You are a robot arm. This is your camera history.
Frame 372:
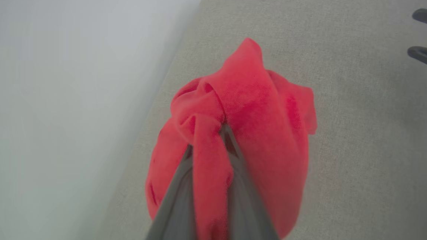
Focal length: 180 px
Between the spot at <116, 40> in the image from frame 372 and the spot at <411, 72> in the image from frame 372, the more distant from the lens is the spot at <116, 40> in the image from frame 372.
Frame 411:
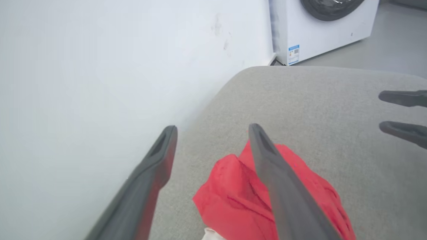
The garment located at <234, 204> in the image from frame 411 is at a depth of 221 millimetres.
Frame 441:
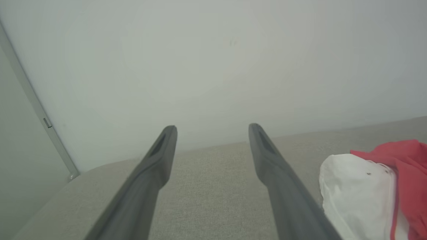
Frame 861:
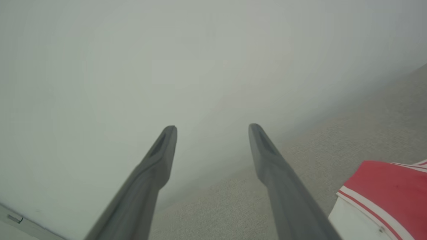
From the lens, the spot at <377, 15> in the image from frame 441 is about 486 millimetres away.
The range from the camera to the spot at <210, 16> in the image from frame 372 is 421 millimetres.
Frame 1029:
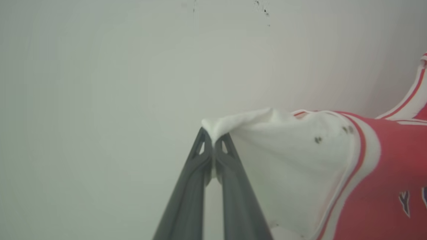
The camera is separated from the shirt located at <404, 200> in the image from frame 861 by 204 millimetres.
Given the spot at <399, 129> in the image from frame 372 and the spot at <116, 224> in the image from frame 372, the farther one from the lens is the spot at <116, 224> in the image from frame 372.
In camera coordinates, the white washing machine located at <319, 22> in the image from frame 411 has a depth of 1013 millimetres.
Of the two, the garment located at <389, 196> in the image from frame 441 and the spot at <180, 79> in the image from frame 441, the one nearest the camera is the garment located at <389, 196> in the image from frame 441.
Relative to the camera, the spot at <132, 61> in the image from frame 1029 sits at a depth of 305 millimetres.
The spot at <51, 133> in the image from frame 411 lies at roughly 361 millimetres from the camera.
